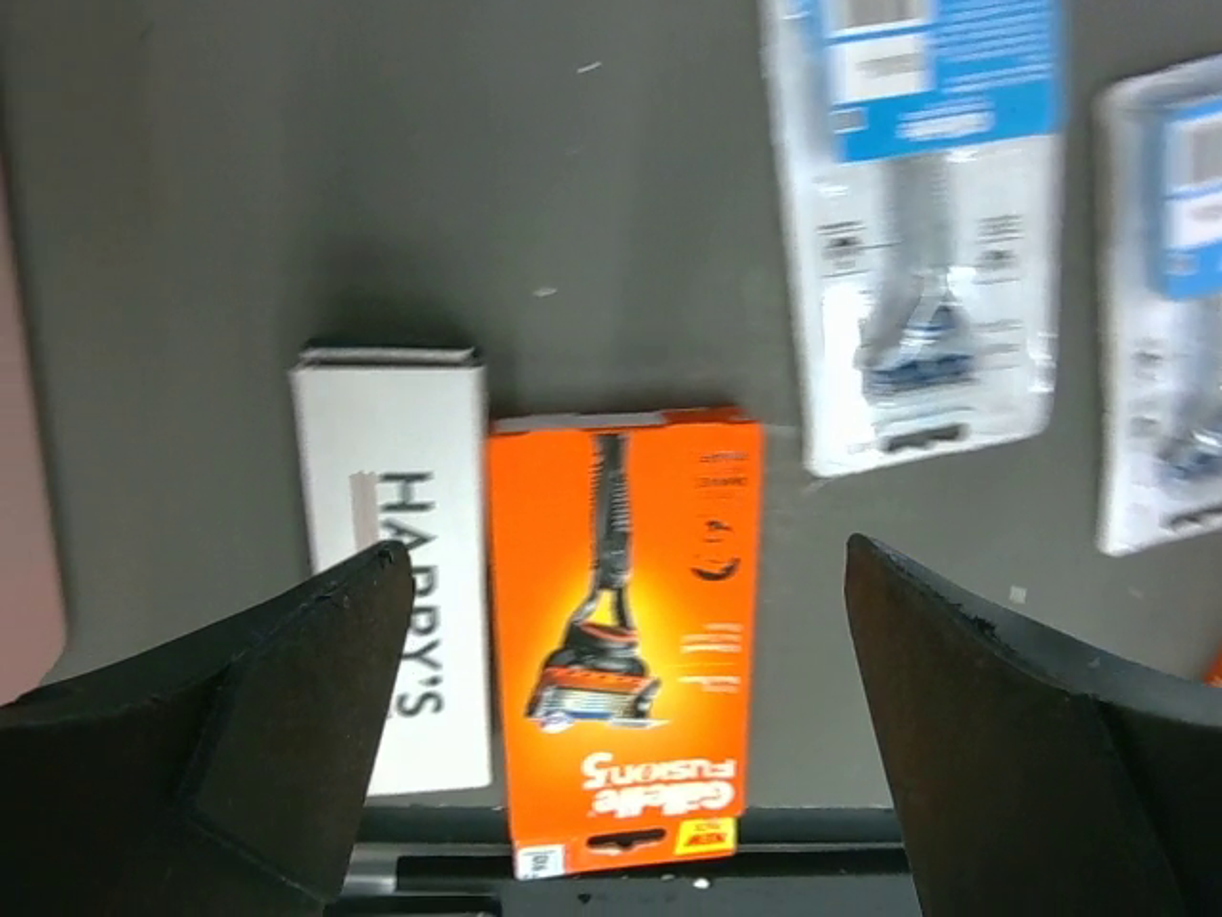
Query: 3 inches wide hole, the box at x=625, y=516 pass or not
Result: no
